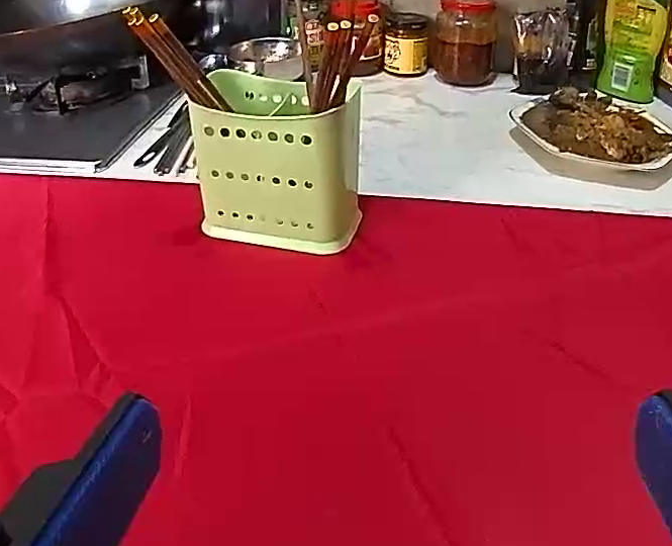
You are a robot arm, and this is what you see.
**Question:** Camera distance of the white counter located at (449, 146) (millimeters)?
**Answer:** 733mm or so.

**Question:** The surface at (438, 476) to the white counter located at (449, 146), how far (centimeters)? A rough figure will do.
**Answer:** 47cm or so.

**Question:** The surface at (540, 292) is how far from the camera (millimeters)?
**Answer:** 501mm, roughly.

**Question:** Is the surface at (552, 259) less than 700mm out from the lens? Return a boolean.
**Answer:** True

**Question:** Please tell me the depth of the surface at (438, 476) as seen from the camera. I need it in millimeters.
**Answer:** I'd estimate 366mm.

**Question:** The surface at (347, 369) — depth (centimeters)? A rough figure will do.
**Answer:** 44cm or so.

